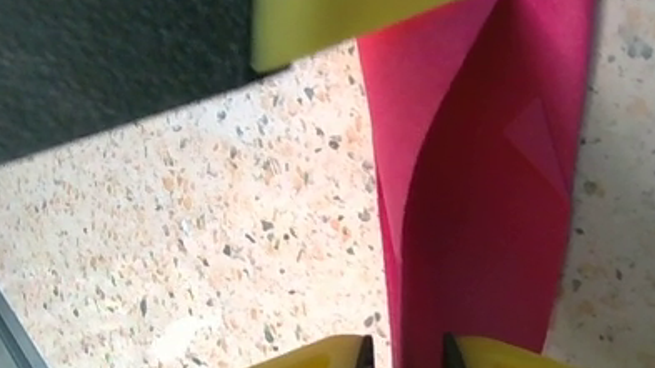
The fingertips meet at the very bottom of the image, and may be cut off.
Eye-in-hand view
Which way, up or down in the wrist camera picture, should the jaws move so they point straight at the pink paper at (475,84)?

Up

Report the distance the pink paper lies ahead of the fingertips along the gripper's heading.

Around 28 mm

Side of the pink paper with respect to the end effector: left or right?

Right

